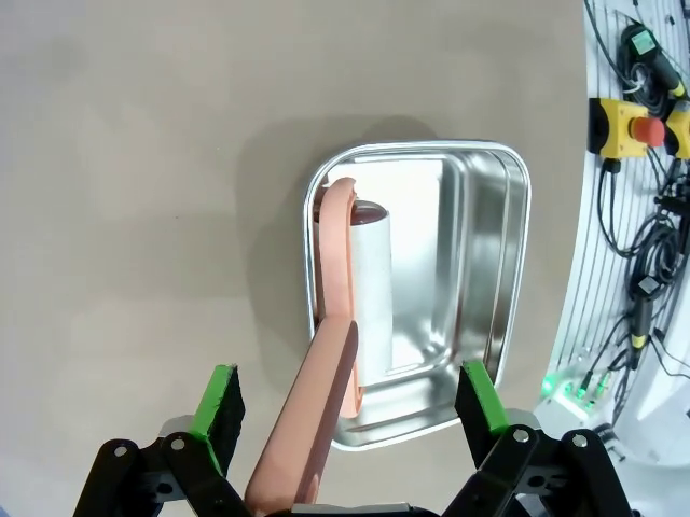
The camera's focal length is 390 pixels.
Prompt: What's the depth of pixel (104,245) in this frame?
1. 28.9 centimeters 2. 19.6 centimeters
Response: 2. 19.6 centimeters

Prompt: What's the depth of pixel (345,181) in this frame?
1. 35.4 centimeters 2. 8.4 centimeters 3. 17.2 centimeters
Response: 3. 17.2 centimeters

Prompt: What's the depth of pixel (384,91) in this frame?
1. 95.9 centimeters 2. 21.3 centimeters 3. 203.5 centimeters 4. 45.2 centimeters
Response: 2. 21.3 centimeters

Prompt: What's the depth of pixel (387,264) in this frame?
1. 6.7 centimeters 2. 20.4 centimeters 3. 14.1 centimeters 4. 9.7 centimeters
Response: 2. 20.4 centimeters

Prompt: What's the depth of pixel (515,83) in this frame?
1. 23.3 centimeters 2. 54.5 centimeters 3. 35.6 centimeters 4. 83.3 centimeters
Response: 1. 23.3 centimeters

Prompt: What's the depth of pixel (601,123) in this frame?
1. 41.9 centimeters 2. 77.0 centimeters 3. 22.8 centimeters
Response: 1. 41.9 centimeters

